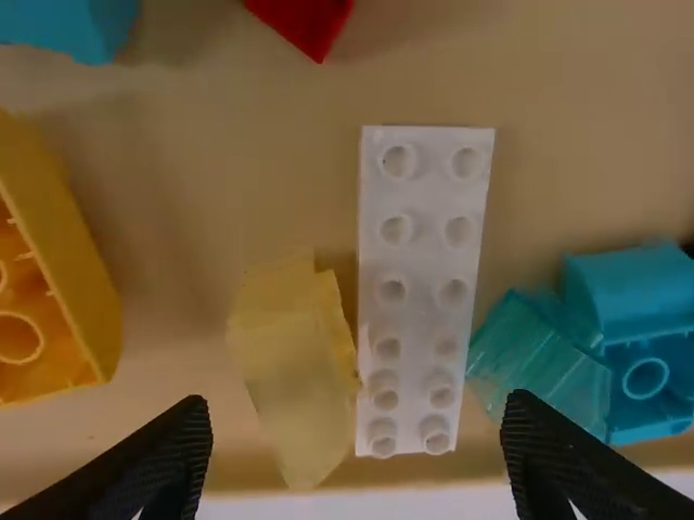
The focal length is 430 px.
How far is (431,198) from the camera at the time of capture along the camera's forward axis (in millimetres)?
107

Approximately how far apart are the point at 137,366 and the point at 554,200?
0.129m

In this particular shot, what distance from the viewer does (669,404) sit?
120 mm

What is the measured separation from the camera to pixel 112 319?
0.353 ft

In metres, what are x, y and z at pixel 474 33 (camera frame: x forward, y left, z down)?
(0.102, -0.029, -0.056)

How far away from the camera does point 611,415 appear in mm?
118

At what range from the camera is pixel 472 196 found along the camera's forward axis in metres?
0.108

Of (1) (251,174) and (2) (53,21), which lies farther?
(1) (251,174)

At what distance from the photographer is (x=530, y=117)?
0.363ft

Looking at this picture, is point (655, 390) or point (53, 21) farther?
point (655, 390)

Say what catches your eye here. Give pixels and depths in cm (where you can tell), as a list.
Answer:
- teal brick (635, 287): 11.2 cm
- pale yellow sloped block (292, 375): 8.6 cm
- white studded plate (416, 282): 11.4 cm
- clear teal block (542, 364)

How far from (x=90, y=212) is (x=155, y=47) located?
4.4 cm

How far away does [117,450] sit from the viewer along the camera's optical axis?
6.7 centimetres

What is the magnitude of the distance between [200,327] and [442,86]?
9.2 centimetres

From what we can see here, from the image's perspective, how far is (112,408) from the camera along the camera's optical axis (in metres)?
0.125

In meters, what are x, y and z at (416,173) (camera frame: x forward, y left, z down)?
(0.105, -0.015, -0.022)

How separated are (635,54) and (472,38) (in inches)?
1.69

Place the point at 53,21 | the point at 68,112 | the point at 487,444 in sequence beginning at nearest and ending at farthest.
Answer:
the point at 53,21 < the point at 68,112 < the point at 487,444
